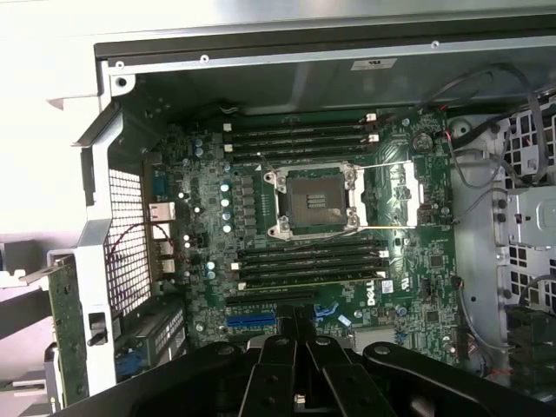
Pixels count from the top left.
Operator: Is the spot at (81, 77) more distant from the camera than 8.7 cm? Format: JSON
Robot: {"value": true}
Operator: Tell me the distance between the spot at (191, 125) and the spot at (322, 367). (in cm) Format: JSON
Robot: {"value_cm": 30.5}
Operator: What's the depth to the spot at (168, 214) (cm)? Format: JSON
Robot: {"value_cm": 32.1}
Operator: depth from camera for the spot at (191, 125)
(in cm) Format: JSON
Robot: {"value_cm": 34.9}
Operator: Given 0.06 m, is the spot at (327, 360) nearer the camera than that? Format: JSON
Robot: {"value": false}
